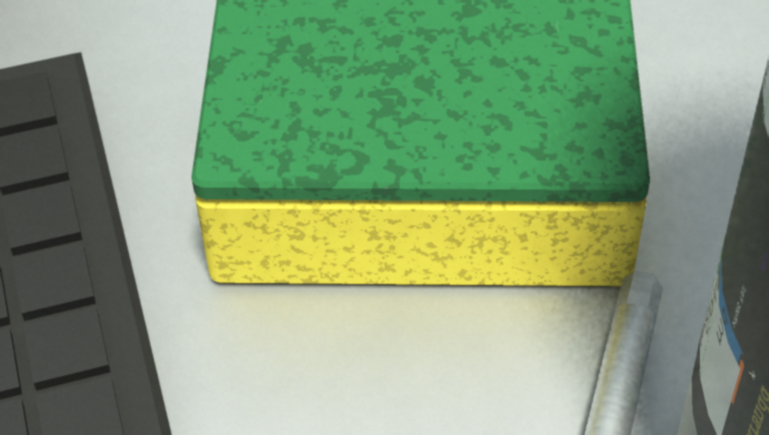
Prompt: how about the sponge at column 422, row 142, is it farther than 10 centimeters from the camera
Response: Yep

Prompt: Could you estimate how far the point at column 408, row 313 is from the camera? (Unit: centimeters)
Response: 35.0 centimeters

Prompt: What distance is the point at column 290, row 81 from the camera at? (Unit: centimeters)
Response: 34.7 centimeters

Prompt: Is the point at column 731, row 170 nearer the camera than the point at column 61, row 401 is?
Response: Nope

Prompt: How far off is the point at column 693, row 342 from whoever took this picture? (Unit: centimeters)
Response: 34.4 centimeters

